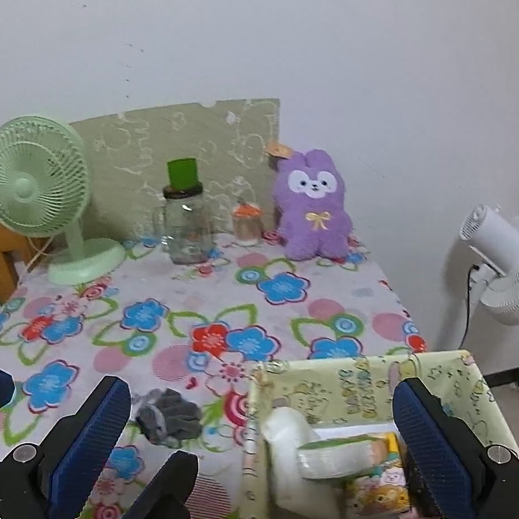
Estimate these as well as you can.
Would the purple plush rabbit make it through a 8 centimeters-wide passage? Answer: no
If I'm looking through this camera, how far away is the green fan? Answer: From where the picture was taken, the green fan is about 42.0 centimeters away.
How far apart are the green fan near (33, 165) and the purple plush rabbit near (308, 190) in real space, point to point? Answer: The 3D distance between the green fan near (33, 165) and the purple plush rabbit near (308, 190) comes to 46.8 centimeters.
